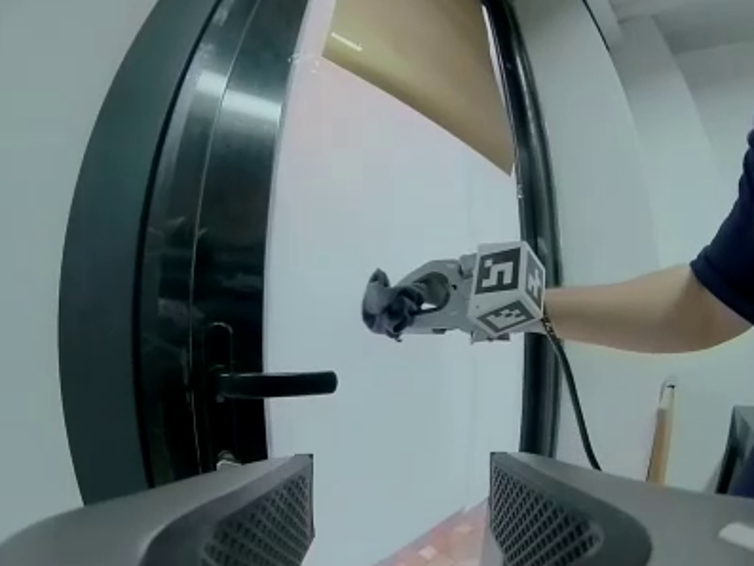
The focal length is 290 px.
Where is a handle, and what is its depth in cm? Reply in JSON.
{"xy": [278, 386], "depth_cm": 25.5}
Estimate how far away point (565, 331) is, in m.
0.330
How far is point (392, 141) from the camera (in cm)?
44.7
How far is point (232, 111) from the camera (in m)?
0.258
